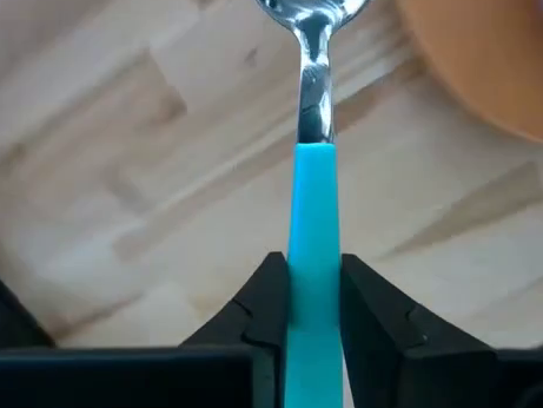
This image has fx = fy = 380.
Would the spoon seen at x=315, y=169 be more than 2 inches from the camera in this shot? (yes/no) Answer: Yes
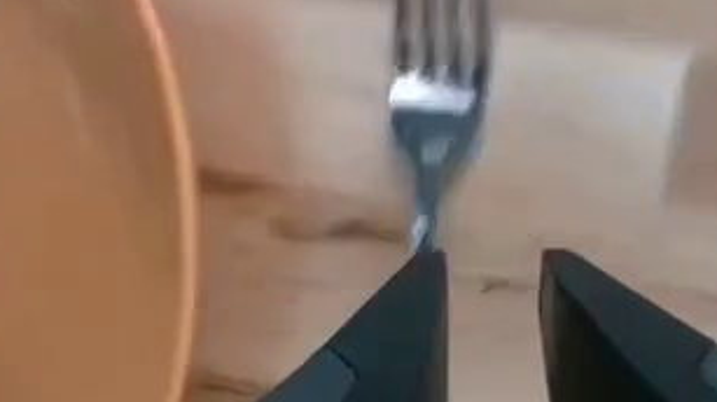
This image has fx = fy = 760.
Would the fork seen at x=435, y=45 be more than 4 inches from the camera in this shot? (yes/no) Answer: Yes
